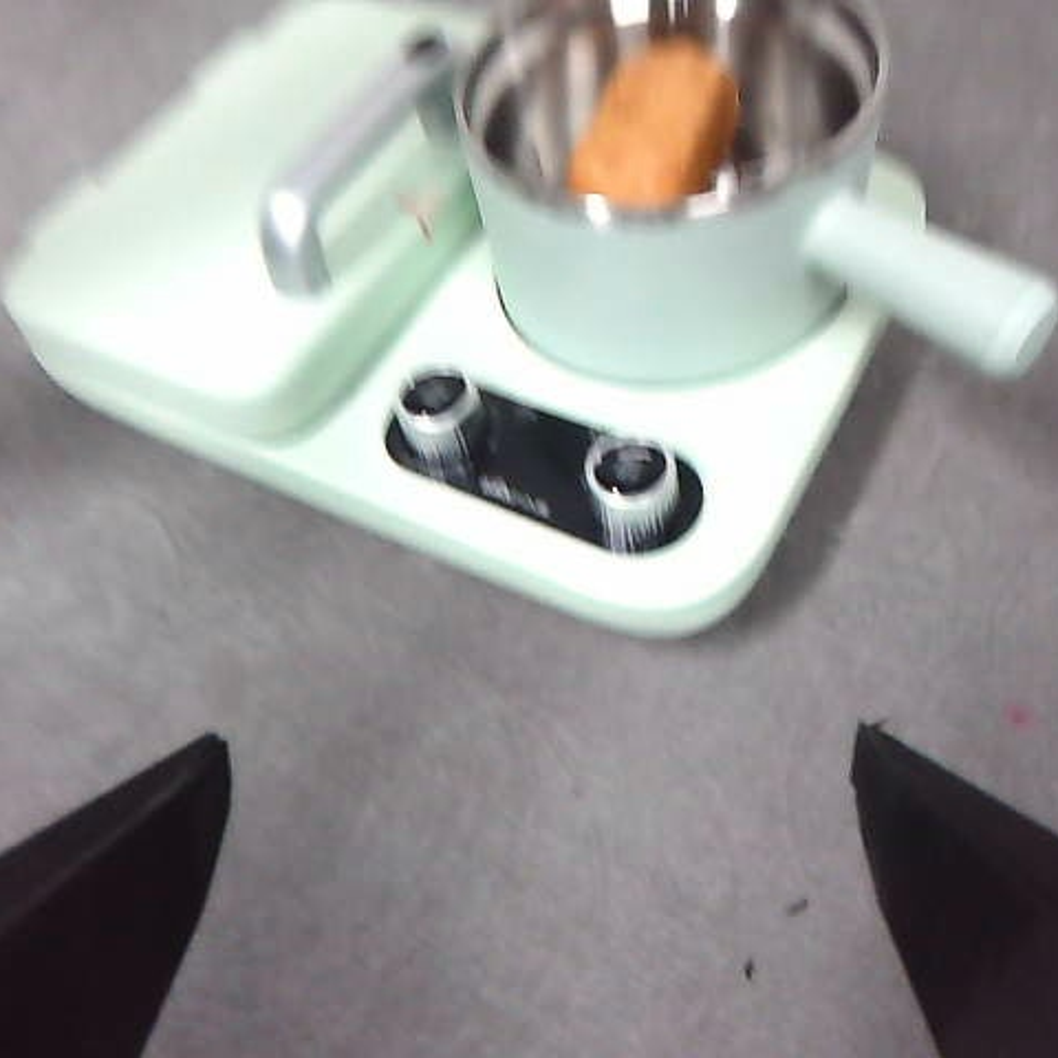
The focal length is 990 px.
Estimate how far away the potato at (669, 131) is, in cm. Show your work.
True size ≈ 5.1 cm
Endpoints: (601, 97), (723, 158)
Apparent size = sqrt((723 - 601)^2 + (158 - 97)^2) = 136 px
Distance from the camera = focal length * true size / apparent size = 990 * 5.1 / 136 = 37.1 cm
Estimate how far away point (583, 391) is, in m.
0.402
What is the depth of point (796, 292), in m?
0.368
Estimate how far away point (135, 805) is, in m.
0.101
